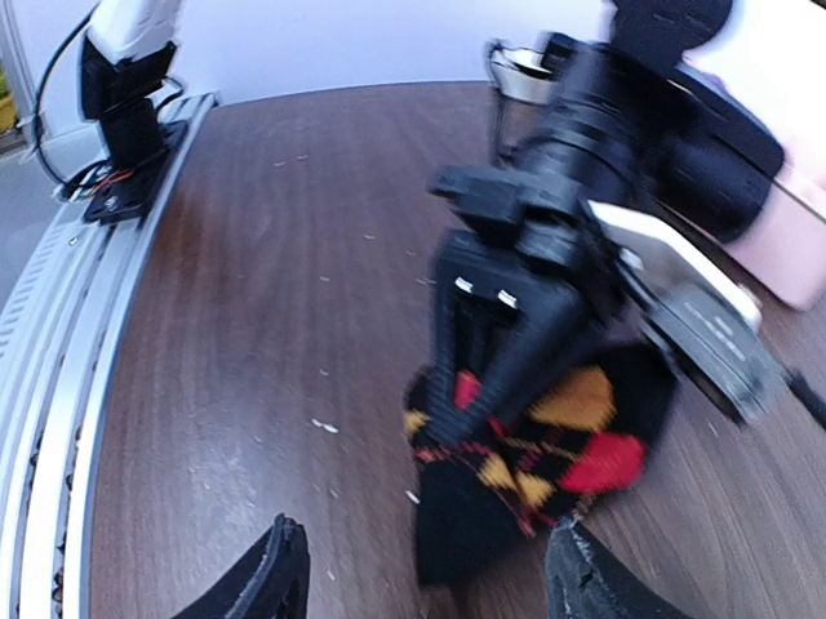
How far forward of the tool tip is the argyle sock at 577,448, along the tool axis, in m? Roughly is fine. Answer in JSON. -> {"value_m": 0.08}
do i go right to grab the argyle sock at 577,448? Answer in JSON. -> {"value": true}
